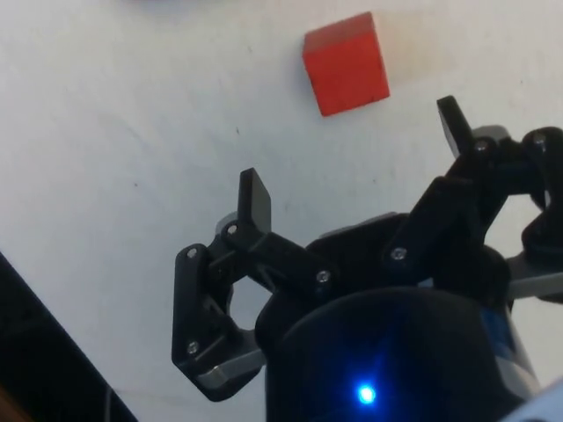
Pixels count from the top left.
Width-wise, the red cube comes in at 5.0 cm.
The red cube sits 35.7 cm from the camera.
